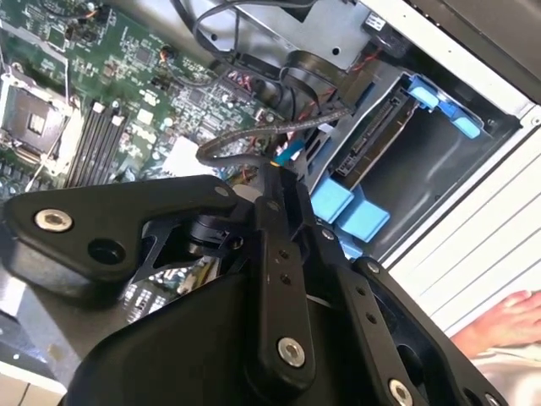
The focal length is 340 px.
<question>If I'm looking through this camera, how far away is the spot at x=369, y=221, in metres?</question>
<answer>0.222m</answer>
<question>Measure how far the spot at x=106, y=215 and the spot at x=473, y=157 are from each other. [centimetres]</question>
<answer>20.2cm</answer>
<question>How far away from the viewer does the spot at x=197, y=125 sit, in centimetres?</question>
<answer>33.8cm</answer>
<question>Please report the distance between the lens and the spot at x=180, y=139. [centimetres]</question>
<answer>34.2cm</answer>
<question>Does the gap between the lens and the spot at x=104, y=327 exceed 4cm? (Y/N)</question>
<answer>Y</answer>
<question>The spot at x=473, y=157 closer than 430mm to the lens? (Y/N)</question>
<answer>Y</answer>
